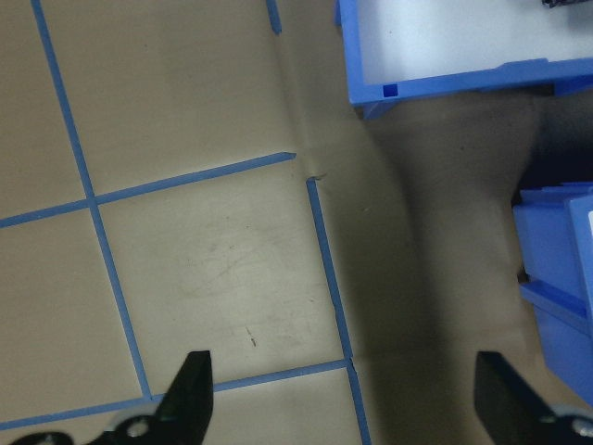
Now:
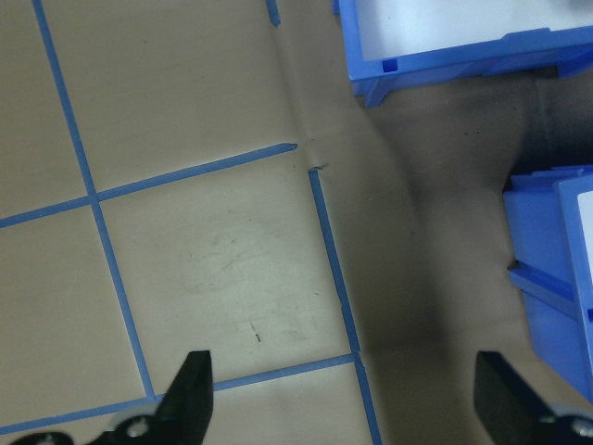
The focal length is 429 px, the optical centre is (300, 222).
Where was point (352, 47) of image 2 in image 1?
[354, 70]
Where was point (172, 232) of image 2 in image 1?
[170, 237]
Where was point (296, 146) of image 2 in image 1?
[294, 155]
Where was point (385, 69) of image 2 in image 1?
[386, 94]
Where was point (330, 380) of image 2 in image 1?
[323, 384]
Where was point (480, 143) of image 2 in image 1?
[477, 157]
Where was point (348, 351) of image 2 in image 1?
[341, 357]
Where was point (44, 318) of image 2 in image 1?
[42, 318]
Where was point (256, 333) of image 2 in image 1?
[251, 337]
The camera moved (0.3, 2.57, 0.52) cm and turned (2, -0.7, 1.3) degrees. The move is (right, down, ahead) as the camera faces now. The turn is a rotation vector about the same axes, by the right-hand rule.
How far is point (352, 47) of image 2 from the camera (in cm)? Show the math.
Match in image 1: (354, 70)
Lens distortion: small
With the camera's turn undone = (354, 70) rotated by (-2, 0.7, -1.3) degrees = (355, 85)
Parallax in y = 85 - 47 = 38 px
Pixels from centre = 85 - 222 = -137 px
Depth = (focal length * move down - pixels from centre * move ahead) / parallax = (429 * 2.57 - (-137) * 0.52) / 38 = (1102.53 - (-71.24)) / 38 = 1173.77 / 38 = 30.9 cm
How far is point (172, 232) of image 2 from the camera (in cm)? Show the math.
Match in image 1: (170, 237)
Lens distortion: small
With the camera's turn undone = (170, 237) rotated by (-2, 0.7, -1.3) degrees = (176, 255)
Parallax in y = 255 - 232 = 23 px
Pixels from centre = 255 - 222 = 33 px
Depth = (focal length * move down - pixels from centre * move ahead) / parallax = (429 * 2.57 - 33 * 0.52) / 23 = (1102.53 - 17.16) / 23 = 1085.37 / 23 = 47.2 cm
